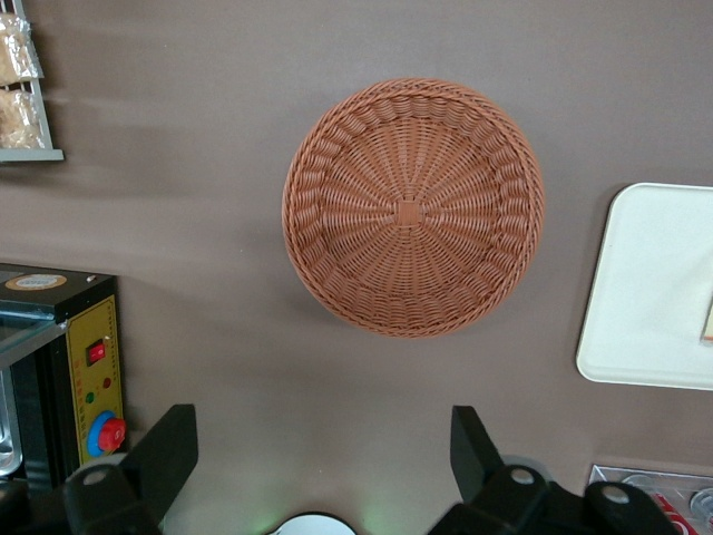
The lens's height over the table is 54.3 centimetres.
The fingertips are 40.1 centimetres off the table.
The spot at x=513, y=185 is 3.6 centimetres above the table.
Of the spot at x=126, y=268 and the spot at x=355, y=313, the spot at x=355, y=313 is higher.
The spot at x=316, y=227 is 1.8 centimetres above the table.
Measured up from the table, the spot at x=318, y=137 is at 5.6 centimetres.
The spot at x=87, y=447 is 10.0 centimetres above the table.
